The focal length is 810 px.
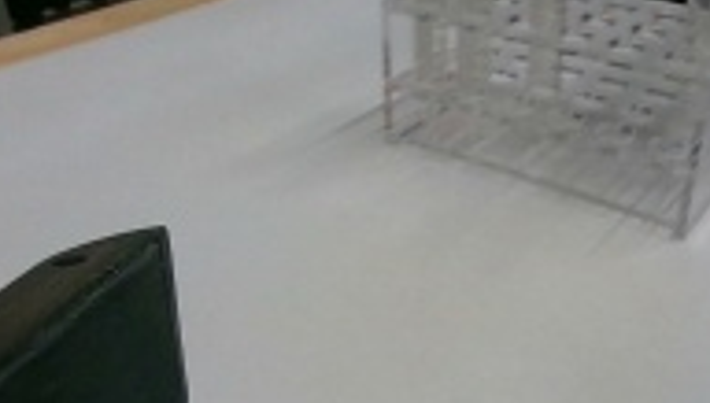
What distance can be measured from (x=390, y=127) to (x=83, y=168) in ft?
0.460

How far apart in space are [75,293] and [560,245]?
0.266 metres

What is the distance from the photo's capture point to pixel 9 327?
0.069 m

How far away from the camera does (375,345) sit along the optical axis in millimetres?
273

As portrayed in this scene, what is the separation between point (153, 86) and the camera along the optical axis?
471mm

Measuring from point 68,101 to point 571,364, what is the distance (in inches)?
12.41

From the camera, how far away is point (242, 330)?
0.285 metres

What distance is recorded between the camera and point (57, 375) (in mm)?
69

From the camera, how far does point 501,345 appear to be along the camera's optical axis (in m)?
0.268

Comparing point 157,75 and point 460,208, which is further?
point 157,75

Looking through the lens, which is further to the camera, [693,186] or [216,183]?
[216,183]

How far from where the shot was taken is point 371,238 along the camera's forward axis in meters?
0.330

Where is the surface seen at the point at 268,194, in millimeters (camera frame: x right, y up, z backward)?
(-36, 3, -365)

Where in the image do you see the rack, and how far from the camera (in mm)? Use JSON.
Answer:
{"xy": [575, 94], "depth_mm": 332}

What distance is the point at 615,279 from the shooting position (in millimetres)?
295

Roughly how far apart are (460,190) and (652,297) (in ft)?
0.348

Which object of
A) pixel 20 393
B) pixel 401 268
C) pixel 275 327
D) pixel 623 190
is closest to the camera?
pixel 20 393

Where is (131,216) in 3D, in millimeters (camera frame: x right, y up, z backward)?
(-90, -7, -354)
